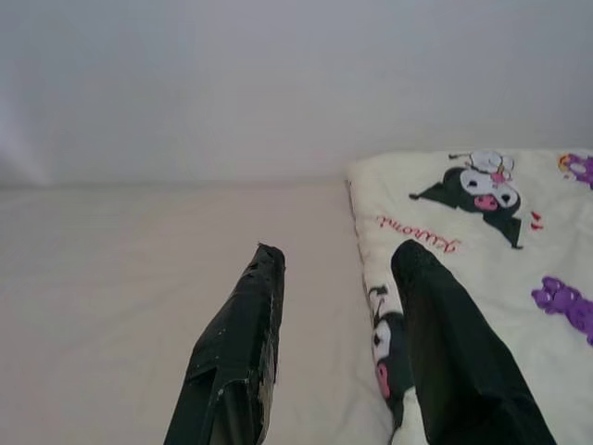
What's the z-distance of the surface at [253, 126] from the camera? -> 0.841 metres
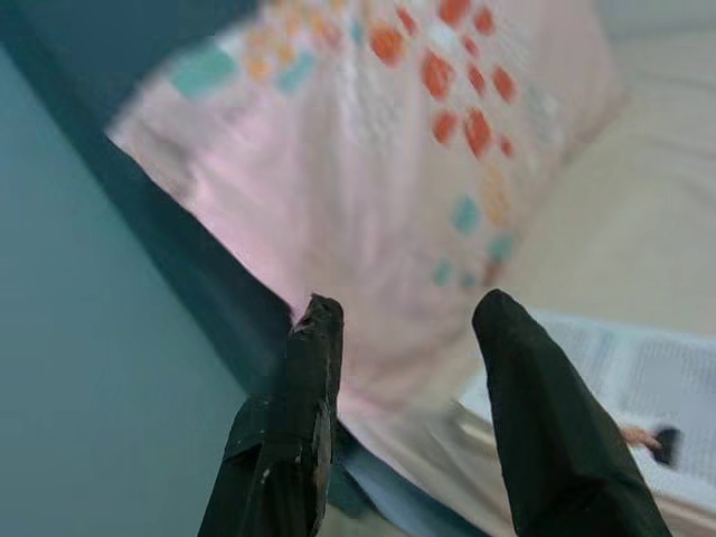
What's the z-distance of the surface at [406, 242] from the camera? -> 0.383 metres
